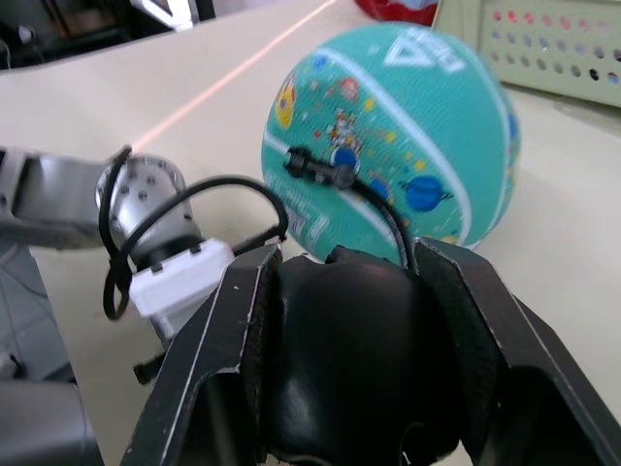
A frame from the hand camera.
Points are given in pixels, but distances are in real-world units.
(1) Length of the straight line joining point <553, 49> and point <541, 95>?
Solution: 0.063 m
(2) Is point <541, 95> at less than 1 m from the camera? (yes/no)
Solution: Yes
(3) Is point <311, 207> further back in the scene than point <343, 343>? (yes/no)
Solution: Yes
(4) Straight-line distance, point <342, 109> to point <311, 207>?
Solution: 0.064 m
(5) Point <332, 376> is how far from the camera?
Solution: 0.066 m
